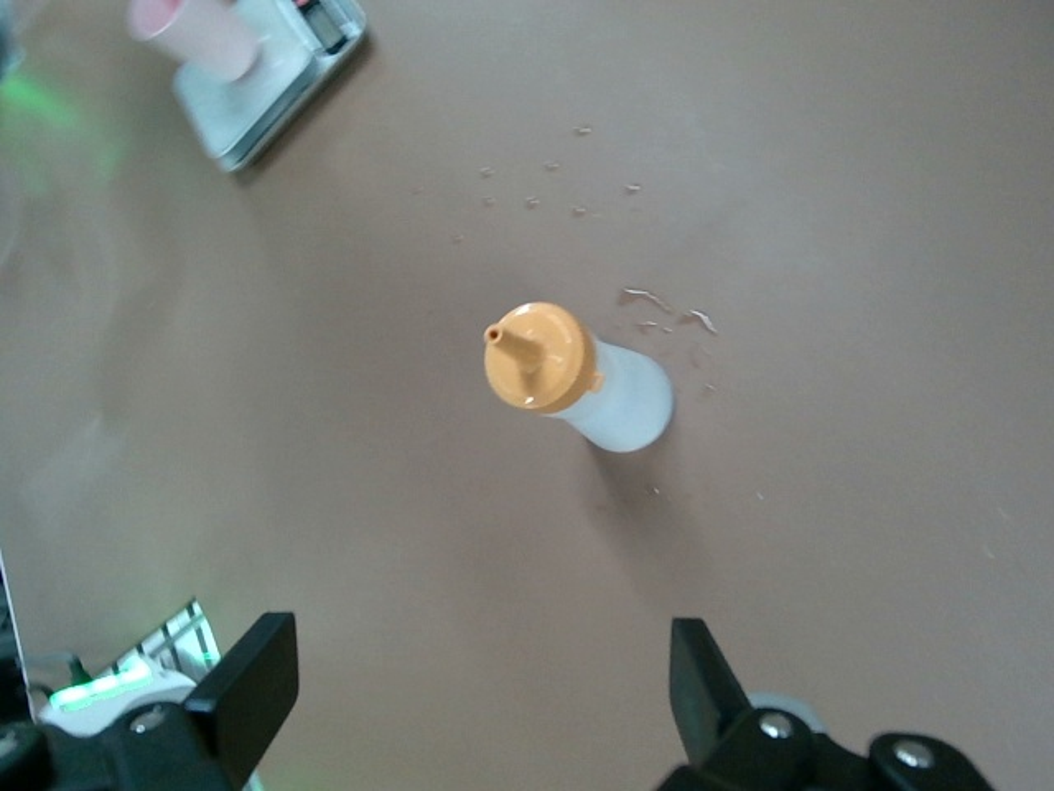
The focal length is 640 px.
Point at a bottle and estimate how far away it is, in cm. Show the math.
Pixel: (550, 369)
Endpoints: (556, 418), (596, 338)
Apparent size = sqrt((596 - 556)**2 + (418 - 338)**2) = 89 px
True size ~ 4.4 cm
Distance = focal length * true size / apparent size = 640 * 4.4 / 89 = 31.6 cm
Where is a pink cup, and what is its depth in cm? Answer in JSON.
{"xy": [200, 32], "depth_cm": 56.3}
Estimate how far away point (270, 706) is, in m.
0.134
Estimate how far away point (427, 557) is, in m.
0.498
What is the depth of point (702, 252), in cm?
44.4
